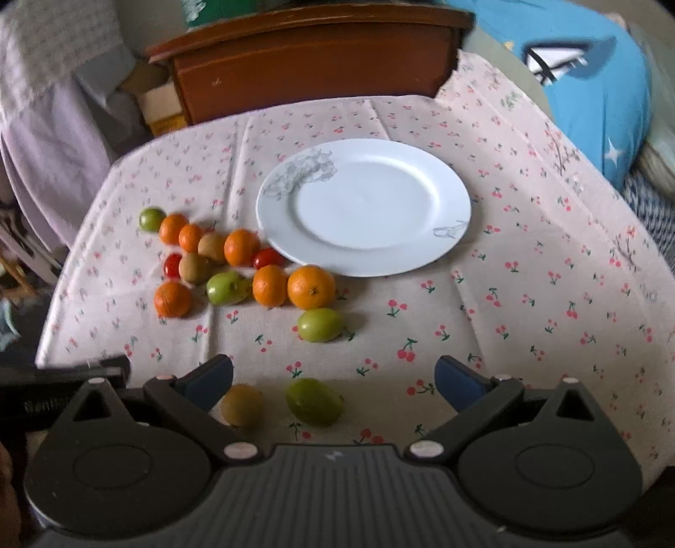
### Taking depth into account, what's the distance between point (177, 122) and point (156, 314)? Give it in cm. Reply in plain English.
The distance is about 50.9 cm.

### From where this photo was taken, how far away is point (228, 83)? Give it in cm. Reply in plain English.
39.8 cm, roughly.

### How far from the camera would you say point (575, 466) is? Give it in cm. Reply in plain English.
About 4.0 cm from the camera.

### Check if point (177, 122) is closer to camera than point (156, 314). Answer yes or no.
No

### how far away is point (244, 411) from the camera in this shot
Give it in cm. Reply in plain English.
The camera is 16.9 cm from point (244, 411).

